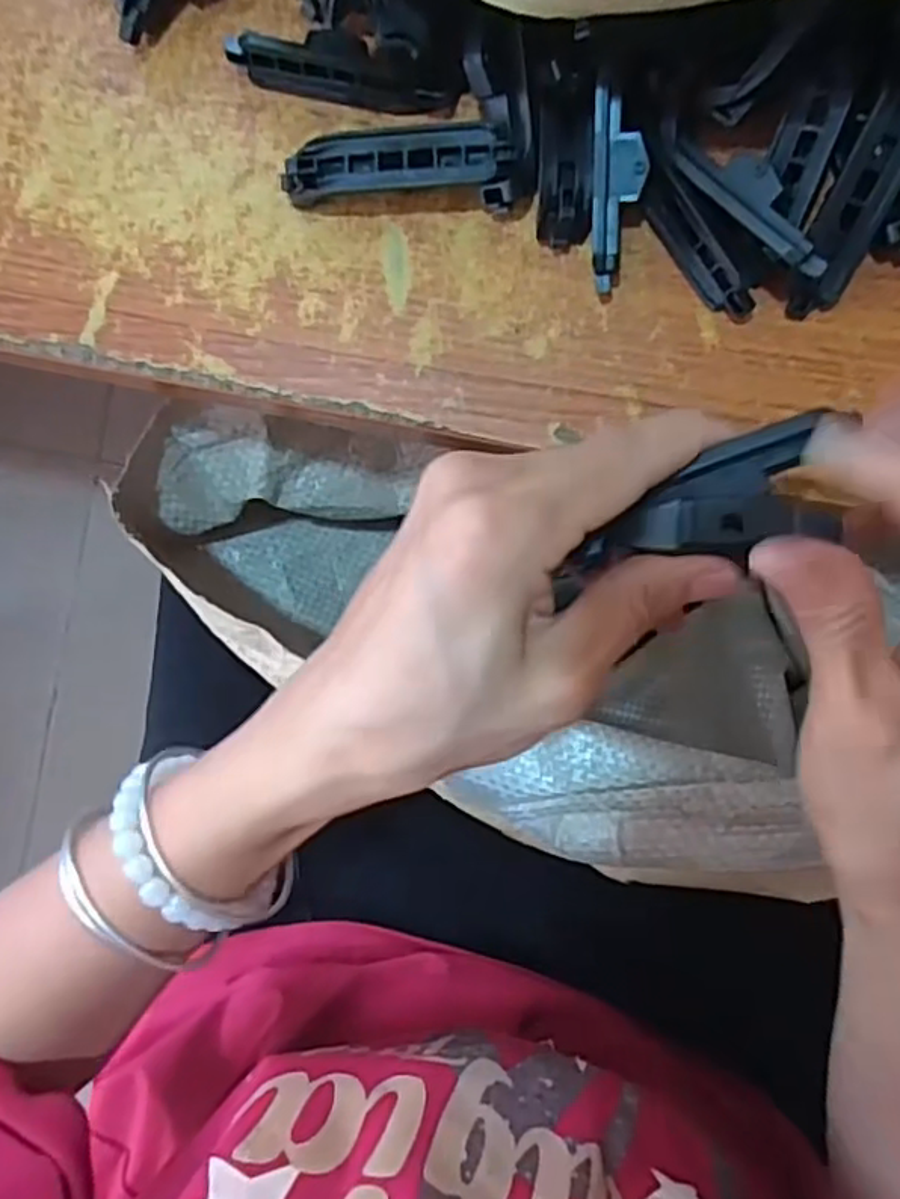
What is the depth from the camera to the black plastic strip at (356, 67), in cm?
27.7
